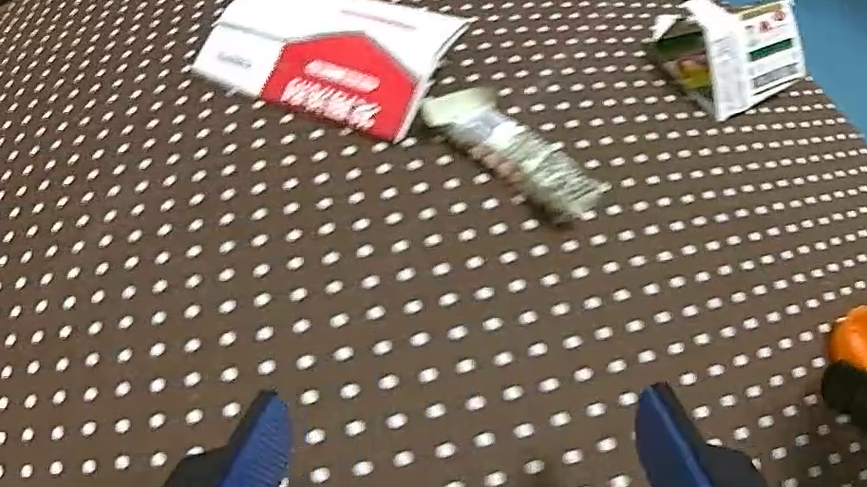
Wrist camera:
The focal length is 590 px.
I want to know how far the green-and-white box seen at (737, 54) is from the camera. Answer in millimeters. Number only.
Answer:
252
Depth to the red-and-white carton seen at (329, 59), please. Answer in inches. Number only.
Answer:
8.9
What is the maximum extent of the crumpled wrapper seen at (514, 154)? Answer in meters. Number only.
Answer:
0.075
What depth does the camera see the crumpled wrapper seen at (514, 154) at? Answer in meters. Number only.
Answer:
0.217
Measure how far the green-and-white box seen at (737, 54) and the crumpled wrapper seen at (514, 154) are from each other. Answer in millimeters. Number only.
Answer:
133
